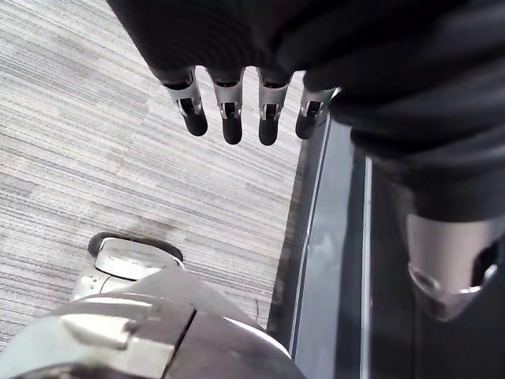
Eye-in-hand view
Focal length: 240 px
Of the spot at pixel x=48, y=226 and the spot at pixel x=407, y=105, the spot at pixel x=48, y=226 is lower.
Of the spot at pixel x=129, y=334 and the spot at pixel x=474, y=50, the spot at pixel x=129, y=334 is lower.
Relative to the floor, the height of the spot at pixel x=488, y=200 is 0.570 m.
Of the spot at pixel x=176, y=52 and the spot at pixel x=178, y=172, the spot at pixel x=178, y=172 is lower.
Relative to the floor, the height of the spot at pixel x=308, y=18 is 0.569 m.
